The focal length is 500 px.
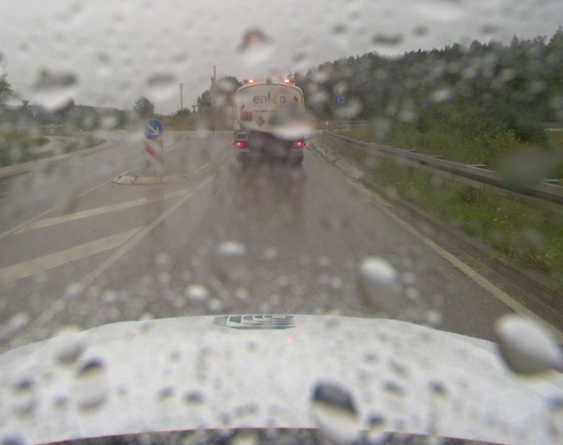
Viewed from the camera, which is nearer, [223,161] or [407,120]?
[223,161]

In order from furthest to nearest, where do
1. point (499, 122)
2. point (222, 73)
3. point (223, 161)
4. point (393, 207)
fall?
point (499, 122) → point (222, 73) → point (223, 161) → point (393, 207)

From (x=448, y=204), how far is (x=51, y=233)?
585 cm

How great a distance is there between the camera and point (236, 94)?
16.6 m

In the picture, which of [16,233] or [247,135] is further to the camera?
[247,135]

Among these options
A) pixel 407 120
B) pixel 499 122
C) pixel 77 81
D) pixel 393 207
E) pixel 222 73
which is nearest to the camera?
pixel 393 207

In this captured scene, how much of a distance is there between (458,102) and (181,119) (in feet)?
113

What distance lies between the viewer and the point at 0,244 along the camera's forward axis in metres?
6.46

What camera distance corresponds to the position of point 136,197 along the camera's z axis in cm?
1363

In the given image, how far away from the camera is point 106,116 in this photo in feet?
42.8

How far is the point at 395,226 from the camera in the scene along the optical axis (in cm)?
775

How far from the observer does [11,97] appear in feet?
108

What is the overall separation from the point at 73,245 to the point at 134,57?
804cm

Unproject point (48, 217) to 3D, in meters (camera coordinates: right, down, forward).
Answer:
(-3.99, -0.08, 8.33)

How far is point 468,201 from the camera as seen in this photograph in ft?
27.1

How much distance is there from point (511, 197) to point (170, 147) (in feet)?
31.5

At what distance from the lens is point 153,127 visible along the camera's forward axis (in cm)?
1343

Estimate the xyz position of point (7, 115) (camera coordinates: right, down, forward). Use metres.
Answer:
(-19.84, -7.49, 33.66)

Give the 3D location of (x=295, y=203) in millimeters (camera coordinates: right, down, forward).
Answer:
(414, -670, 17045)

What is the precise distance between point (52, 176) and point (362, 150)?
1128cm

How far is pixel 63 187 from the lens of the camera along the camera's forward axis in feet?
42.1

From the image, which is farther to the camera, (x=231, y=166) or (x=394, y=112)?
(x=394, y=112)

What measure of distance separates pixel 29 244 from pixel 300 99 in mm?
11714
